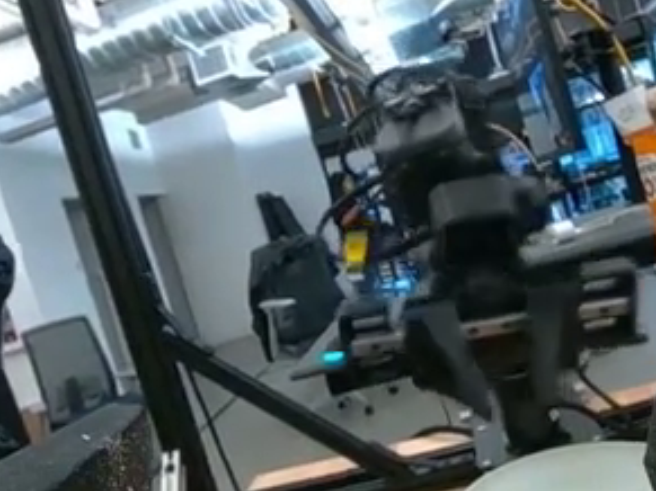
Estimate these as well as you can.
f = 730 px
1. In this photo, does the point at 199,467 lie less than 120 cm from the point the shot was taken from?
Yes.
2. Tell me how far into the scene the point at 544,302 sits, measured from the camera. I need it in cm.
About 42.5 cm from the camera.
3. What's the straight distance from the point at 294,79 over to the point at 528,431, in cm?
Around 522.5 cm, point to point.
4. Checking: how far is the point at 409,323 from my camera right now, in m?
The depth is 0.428 m.
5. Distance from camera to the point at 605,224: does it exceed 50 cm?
Yes.
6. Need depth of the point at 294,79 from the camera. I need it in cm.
570.9 cm.
